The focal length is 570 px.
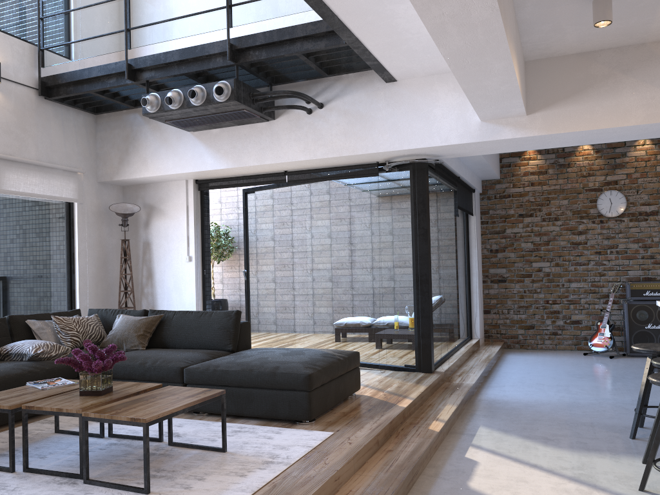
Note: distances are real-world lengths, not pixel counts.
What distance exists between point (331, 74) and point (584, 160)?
429 cm

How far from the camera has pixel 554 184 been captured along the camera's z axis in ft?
25.9

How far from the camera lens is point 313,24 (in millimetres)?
4564

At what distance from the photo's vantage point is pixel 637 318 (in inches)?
284

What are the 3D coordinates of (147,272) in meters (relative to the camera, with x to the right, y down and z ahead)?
(-2.09, 0.18, 6.57)

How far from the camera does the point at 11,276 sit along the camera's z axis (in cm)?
542

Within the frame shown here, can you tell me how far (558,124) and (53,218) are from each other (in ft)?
16.1

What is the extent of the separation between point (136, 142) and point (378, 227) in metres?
2.75

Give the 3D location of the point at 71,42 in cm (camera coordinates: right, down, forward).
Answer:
(-248, -205, 549)

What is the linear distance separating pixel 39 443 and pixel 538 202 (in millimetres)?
6760

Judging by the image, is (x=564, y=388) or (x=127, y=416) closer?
(x=127, y=416)

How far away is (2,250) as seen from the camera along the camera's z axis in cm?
534

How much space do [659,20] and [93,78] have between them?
4.77 metres

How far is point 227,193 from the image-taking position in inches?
390

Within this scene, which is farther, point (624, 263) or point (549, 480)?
point (624, 263)

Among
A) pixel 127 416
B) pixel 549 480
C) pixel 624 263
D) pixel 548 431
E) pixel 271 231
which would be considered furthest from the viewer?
pixel 624 263

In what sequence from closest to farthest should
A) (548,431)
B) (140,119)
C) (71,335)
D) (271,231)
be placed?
(548,431) → (71,335) → (140,119) → (271,231)

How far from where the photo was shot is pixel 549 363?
689 centimetres

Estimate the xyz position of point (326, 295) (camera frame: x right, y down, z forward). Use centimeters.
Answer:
(-4, 43, 627)

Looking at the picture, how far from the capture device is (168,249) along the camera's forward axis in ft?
21.2

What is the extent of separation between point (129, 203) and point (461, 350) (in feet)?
13.8

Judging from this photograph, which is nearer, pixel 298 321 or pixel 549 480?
pixel 549 480

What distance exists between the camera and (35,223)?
5.68m
